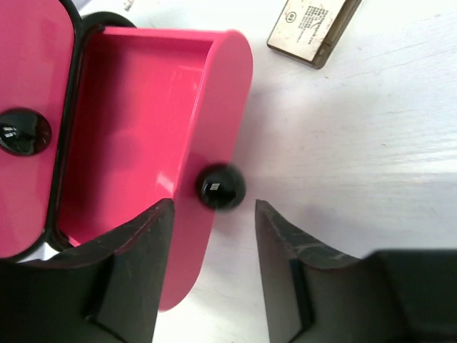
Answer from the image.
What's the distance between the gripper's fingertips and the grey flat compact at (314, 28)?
Around 0.155 m.
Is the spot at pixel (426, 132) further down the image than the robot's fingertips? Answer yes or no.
No.
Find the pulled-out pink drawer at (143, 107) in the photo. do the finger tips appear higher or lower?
Lower.
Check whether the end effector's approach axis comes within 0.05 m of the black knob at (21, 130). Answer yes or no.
No.
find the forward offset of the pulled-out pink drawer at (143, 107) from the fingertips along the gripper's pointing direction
Around 0.102 m.
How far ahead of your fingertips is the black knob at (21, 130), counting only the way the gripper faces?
Around 0.044 m.
